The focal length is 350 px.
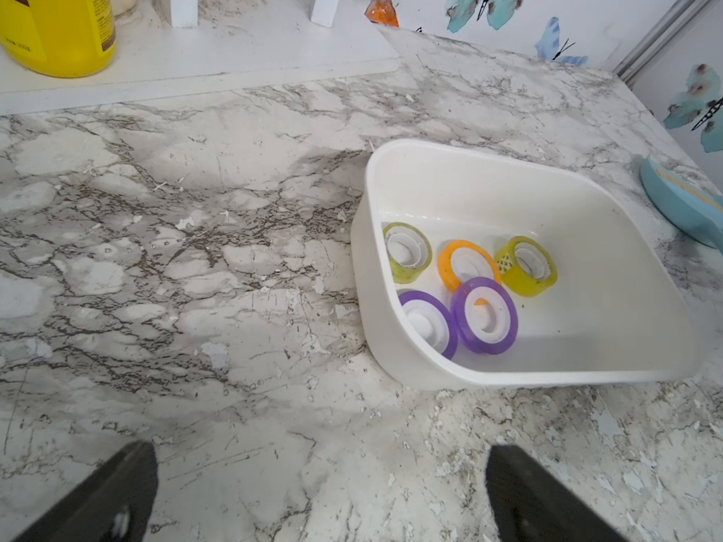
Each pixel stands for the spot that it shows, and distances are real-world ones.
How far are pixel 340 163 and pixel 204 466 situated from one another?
0.24 metres

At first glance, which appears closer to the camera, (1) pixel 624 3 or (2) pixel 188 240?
(2) pixel 188 240

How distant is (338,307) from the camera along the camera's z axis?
0.25 m

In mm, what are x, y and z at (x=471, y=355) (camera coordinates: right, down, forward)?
(77, 57, 268)

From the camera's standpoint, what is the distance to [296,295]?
23.8cm

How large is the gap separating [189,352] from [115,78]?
0.20 m

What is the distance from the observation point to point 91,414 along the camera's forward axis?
0.16 meters

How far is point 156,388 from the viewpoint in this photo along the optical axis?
18.1 cm

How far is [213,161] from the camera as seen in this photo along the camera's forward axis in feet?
0.86

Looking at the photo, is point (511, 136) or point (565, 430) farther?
point (511, 136)

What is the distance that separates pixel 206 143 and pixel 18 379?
0.615ft

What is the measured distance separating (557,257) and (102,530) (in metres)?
0.37

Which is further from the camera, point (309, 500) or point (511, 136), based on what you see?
point (511, 136)

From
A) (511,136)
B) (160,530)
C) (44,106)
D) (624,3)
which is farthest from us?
(624,3)

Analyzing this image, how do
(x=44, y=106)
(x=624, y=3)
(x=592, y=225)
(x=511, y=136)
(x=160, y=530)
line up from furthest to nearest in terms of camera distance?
(x=624, y=3) > (x=511, y=136) > (x=592, y=225) > (x=44, y=106) > (x=160, y=530)

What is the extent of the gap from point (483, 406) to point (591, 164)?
1.212 feet

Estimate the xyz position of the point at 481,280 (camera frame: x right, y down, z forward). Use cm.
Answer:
(9.0, 0.7, 28.4)

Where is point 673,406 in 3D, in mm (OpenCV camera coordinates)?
(254, 104, 328)

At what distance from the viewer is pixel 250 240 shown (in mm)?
244

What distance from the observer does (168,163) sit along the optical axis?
0.806 ft

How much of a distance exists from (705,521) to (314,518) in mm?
286

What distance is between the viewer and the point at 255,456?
7.34 inches

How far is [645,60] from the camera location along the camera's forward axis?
0.69m
